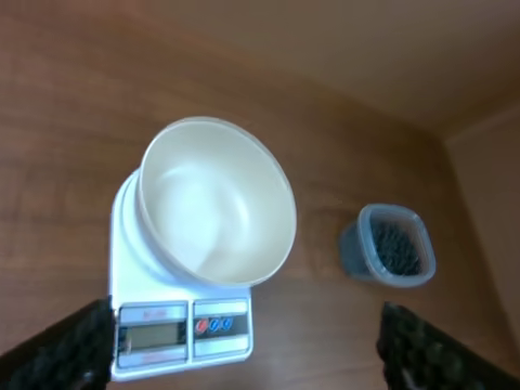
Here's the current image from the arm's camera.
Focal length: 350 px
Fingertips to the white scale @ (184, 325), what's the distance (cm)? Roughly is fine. Looks like 28 cm.
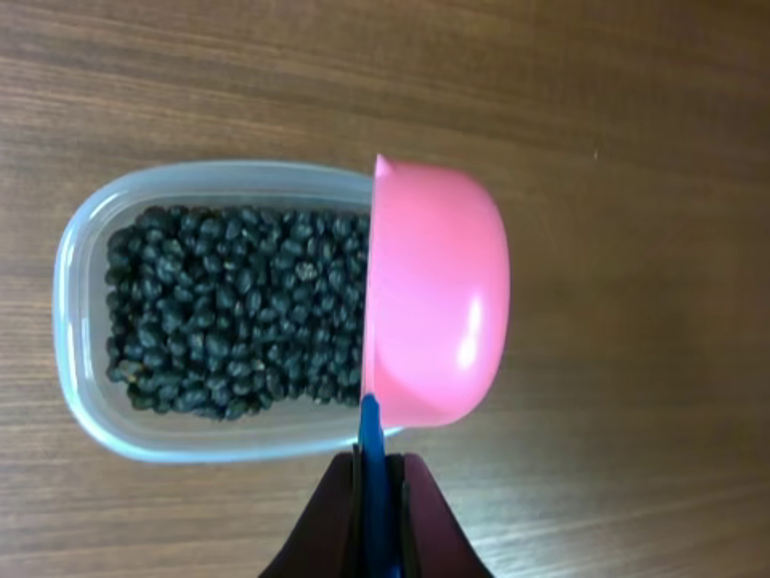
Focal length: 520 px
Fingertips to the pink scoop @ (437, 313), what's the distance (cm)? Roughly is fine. Looks like 4 cm.
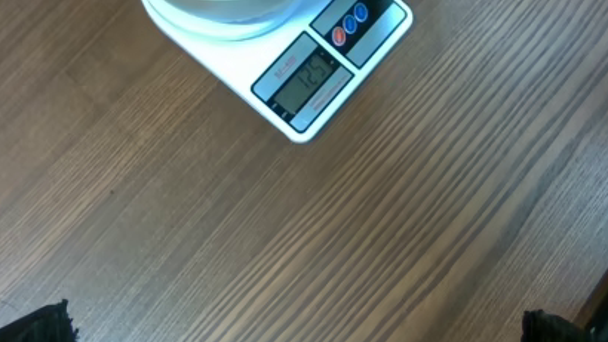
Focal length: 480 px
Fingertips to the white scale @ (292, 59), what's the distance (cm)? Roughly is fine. Looks like 31 cm.
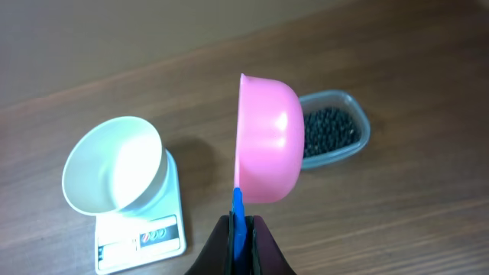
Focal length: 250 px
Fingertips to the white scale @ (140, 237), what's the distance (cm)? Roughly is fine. Looks like 38 cm.
